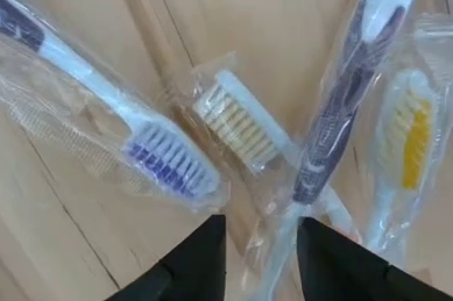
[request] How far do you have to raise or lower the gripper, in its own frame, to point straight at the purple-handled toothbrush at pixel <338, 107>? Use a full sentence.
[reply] In the gripper's own frame, the vertical correction needed to align with the purple-handled toothbrush at pixel <338, 107> is 33 mm up.
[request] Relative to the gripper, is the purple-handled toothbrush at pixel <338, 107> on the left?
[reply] No.
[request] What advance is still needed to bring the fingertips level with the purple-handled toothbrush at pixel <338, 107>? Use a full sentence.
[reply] Only counting the approach direction, the purple-handled toothbrush at pixel <338, 107> is forward of the fingertip plane by 15 mm.
